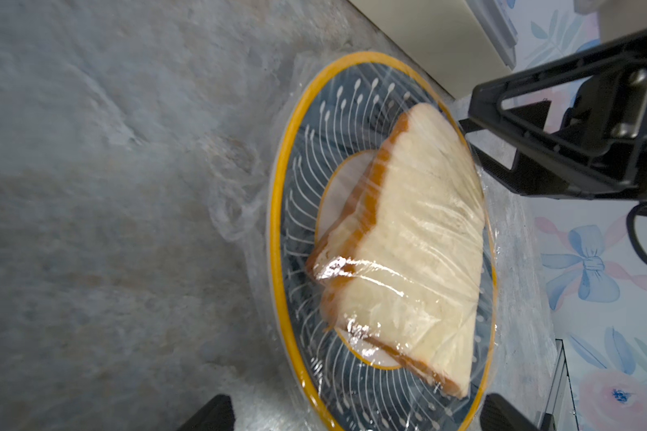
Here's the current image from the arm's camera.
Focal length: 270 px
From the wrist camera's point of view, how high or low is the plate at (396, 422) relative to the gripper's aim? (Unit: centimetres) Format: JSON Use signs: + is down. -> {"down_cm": 5}
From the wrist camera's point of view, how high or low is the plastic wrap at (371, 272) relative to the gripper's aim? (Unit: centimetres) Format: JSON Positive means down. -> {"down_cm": -3}
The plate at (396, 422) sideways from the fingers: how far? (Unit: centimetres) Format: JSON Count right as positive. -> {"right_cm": 2}
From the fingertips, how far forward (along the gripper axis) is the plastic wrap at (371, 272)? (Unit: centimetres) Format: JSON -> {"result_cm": 4}
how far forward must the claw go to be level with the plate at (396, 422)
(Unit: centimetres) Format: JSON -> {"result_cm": 2}
